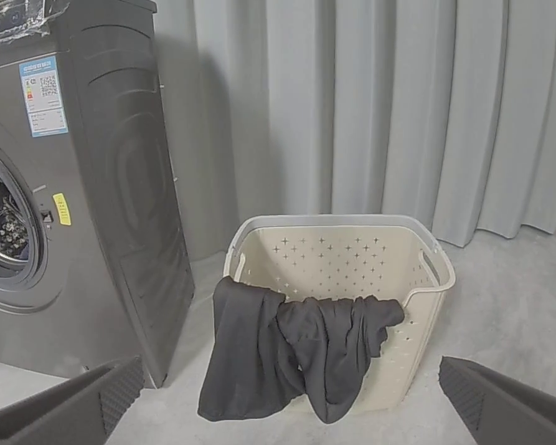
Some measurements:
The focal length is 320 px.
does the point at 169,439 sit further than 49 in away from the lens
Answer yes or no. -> no
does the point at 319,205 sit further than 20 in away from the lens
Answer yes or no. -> yes
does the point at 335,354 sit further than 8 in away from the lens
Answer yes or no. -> yes
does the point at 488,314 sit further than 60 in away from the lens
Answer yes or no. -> no
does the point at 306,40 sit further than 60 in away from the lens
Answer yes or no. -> no
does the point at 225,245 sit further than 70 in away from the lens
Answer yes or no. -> no
